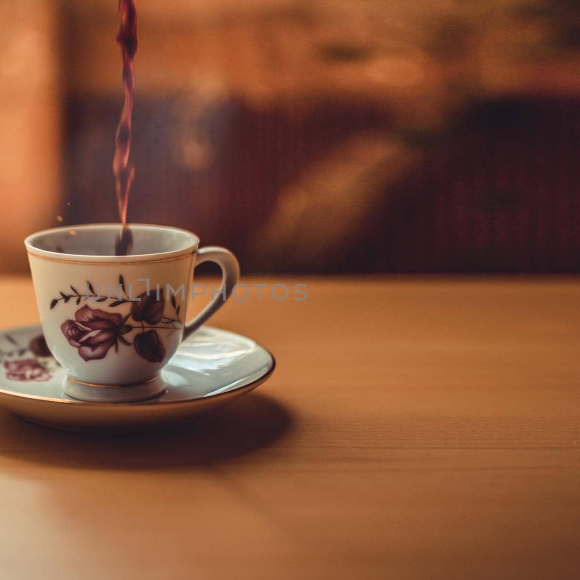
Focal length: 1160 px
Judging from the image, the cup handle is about 42mm long.
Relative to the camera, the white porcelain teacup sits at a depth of 436mm.
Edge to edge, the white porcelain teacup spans 70mm.
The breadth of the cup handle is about 18mm.
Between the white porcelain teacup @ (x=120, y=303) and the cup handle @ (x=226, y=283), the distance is 68mm.
